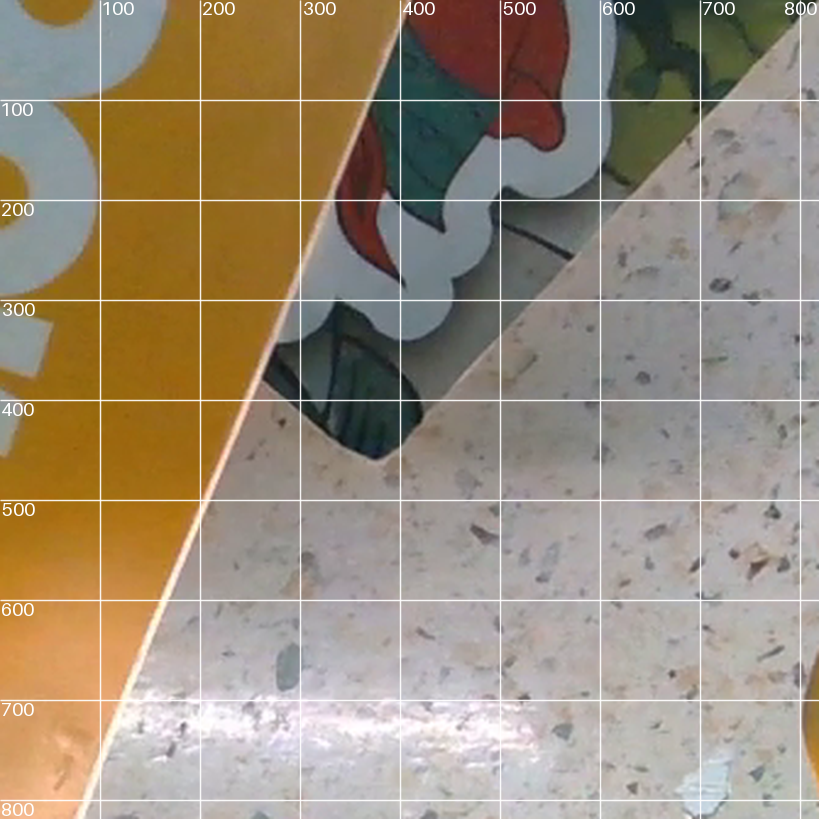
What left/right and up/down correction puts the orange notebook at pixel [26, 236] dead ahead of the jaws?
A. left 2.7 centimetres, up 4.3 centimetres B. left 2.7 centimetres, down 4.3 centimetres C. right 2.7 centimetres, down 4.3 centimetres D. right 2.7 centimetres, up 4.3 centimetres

A

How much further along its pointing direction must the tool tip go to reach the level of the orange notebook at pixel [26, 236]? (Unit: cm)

0.9 centimetres

